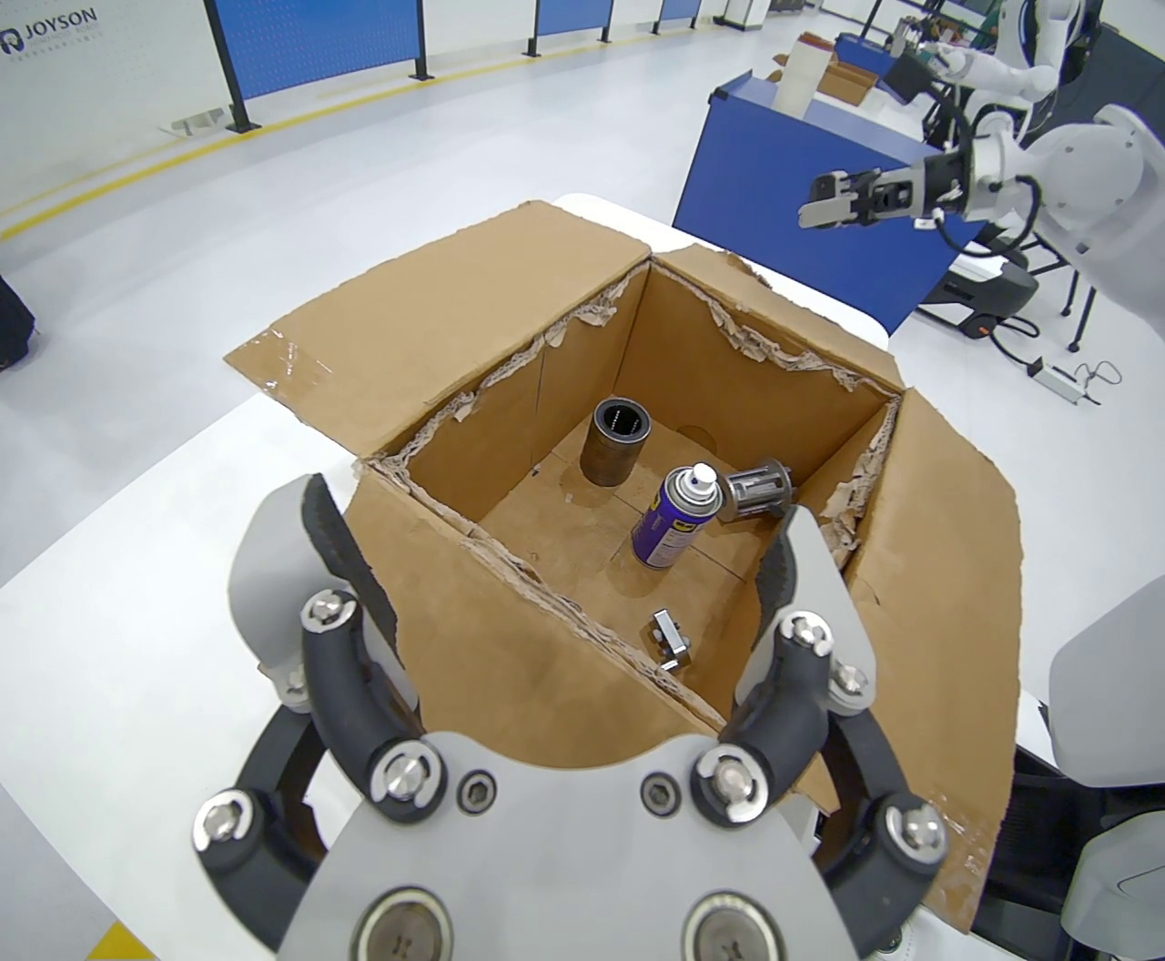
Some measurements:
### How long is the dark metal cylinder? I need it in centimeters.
The span of the dark metal cylinder along its longest direction is 8.5 centimeters.

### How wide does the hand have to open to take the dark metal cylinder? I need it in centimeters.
The real width of the dark metal cylinder is roughly 4.9 centimeters.

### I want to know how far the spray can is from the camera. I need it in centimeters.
The distance between the camera and the spray can comes out to 31.4 centimeters.

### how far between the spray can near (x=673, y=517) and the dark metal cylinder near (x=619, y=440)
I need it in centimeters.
The distance from the spray can to the dark metal cylinder is 8.2 centimeters.

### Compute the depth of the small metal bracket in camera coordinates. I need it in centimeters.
The small metal bracket appears at a camera distance of 32.5 centimeters.

